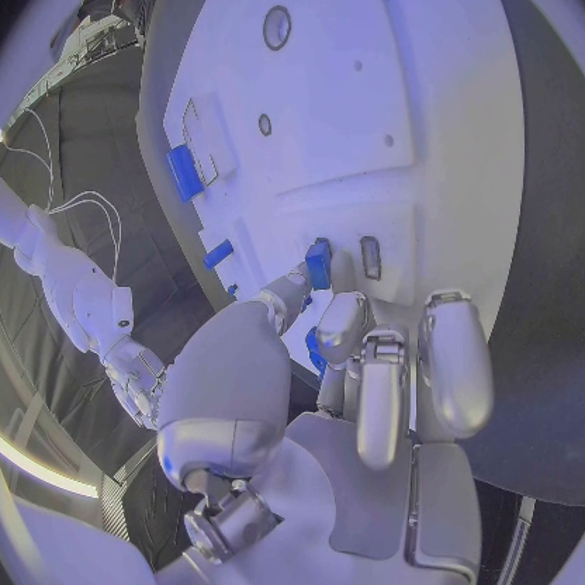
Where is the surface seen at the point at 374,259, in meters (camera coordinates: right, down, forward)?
(0.049, -0.016, 0.106)

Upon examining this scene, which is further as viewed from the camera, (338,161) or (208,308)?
(208,308)

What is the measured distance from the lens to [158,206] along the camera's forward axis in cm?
87.2

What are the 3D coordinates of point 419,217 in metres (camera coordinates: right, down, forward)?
(0.064, -0.032, 0.081)

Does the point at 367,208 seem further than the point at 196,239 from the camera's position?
No

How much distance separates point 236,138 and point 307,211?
0.286ft

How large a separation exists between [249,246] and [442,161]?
0.201 meters

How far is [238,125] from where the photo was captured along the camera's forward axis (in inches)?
5.31

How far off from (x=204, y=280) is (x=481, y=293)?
638 millimetres

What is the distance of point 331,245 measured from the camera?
0.418 ft

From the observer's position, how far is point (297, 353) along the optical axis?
0.309m

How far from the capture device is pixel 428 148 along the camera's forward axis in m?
0.063

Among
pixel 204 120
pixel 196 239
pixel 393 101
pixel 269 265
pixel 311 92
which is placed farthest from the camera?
pixel 196 239

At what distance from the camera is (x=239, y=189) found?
0.183 m

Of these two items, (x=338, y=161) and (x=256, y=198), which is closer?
(x=338, y=161)

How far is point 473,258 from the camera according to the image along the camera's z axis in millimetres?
68

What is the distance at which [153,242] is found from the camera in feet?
2.950

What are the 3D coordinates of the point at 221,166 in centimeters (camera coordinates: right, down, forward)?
(-6.8, -9.5, 16.1)

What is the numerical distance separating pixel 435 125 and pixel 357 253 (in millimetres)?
73

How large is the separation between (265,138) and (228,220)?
0.427 feet

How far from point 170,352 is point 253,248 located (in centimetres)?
117.9

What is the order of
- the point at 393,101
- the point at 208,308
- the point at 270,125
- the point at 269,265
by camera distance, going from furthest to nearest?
the point at 208,308, the point at 269,265, the point at 270,125, the point at 393,101

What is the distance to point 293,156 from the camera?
0.112m
